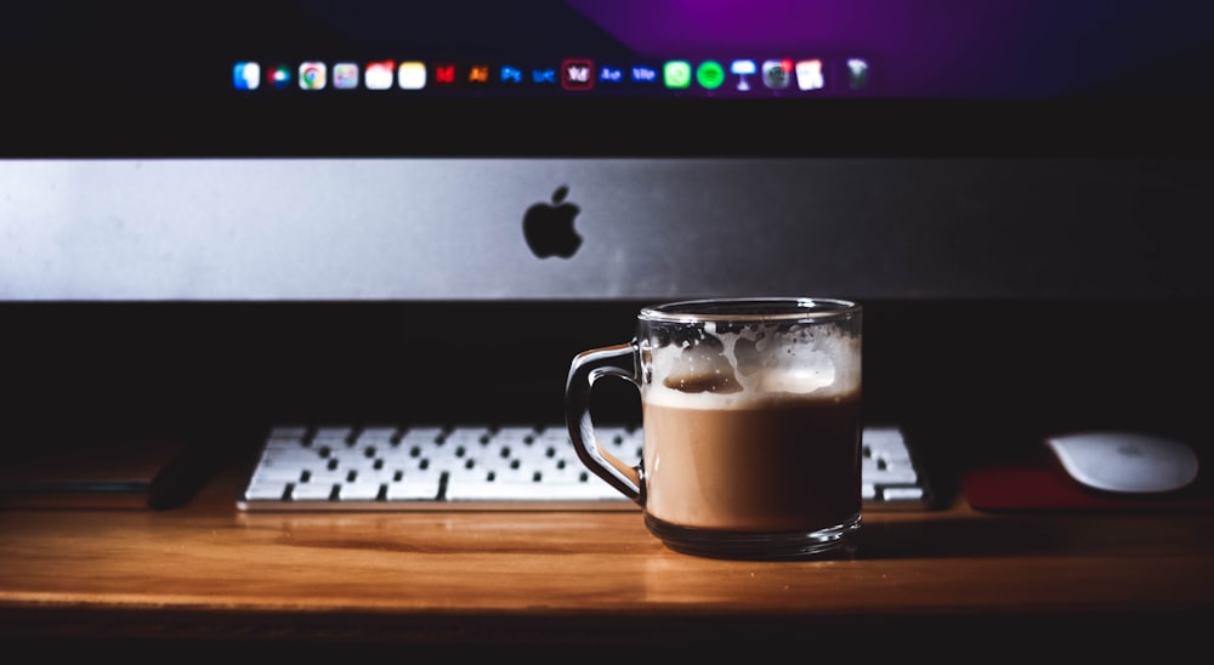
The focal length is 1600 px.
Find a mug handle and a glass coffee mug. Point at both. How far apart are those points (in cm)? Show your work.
Mug handle: at (585, 424), depth: about 62.5 cm
Glass coffee mug: at (738, 424), depth: about 58.5 cm
Offset across the image: about 5.6 cm
Depth offset = 62.5 - 58.5 = 4.0 cm
Straight-line distance = sqrt(offset across the image^2 + depth offset^2) = sqrt(5.6^2 + 4.0^2) = 6.9 cm
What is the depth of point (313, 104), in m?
0.735
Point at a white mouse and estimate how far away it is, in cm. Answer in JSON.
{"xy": [1125, 461], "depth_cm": 66.4}
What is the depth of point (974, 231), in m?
0.730
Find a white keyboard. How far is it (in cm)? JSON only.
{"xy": [494, 469], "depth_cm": 67.3}
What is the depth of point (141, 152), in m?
0.730
